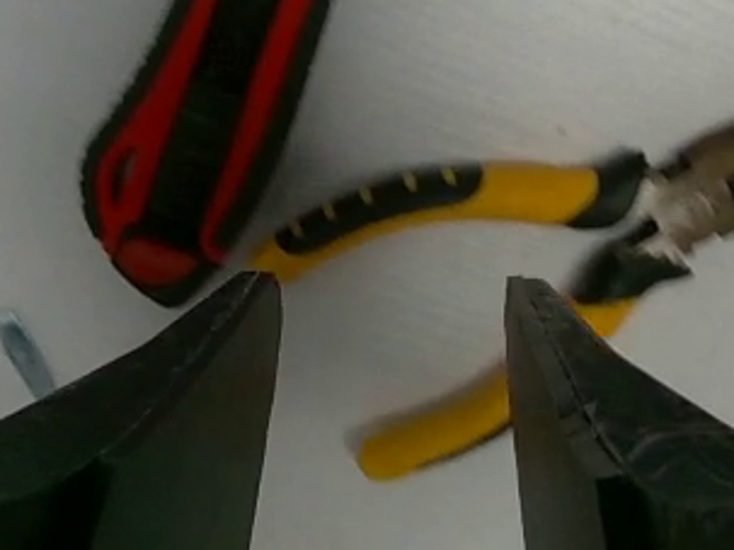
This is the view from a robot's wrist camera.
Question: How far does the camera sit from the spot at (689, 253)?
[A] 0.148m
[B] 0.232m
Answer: [B]

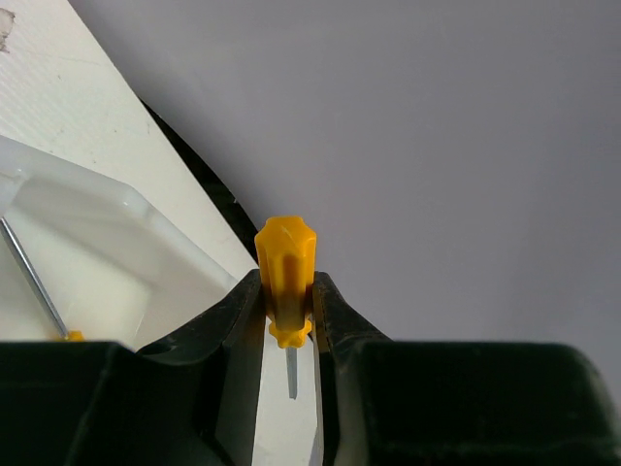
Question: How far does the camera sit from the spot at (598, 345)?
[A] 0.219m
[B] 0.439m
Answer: [B]

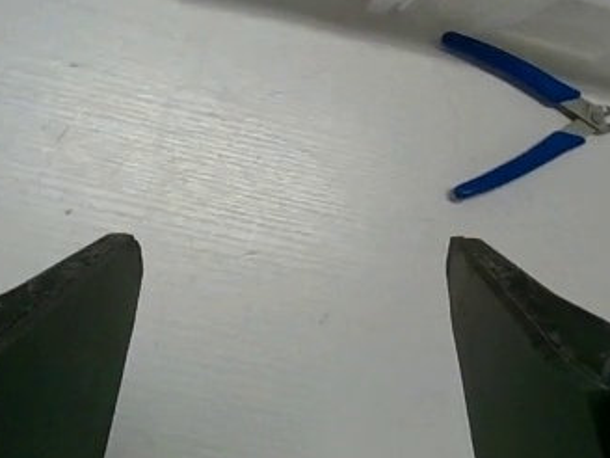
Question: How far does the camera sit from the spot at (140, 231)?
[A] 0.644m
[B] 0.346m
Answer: [B]

